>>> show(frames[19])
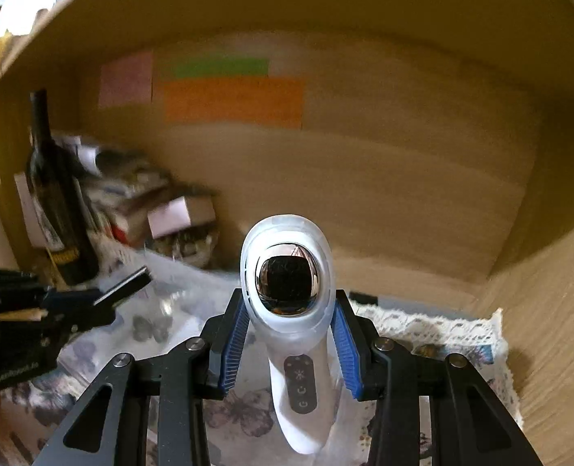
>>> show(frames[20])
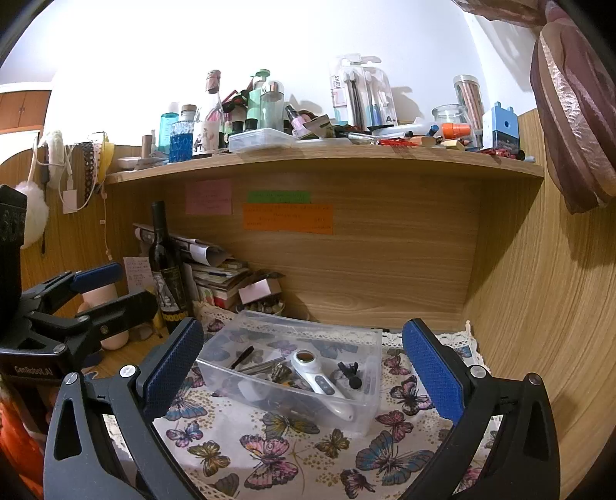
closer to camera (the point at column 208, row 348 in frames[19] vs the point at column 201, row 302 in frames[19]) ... the point at column 208, row 348 in frames[19]
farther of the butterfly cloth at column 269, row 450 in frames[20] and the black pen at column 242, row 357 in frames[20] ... the black pen
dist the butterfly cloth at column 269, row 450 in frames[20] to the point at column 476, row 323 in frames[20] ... 0.420m
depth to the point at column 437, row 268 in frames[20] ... 0.444m
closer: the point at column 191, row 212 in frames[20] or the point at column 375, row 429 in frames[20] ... the point at column 375, row 429 in frames[20]
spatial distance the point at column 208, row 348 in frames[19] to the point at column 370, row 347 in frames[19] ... 0.055m
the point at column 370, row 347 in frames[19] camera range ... 0.075m
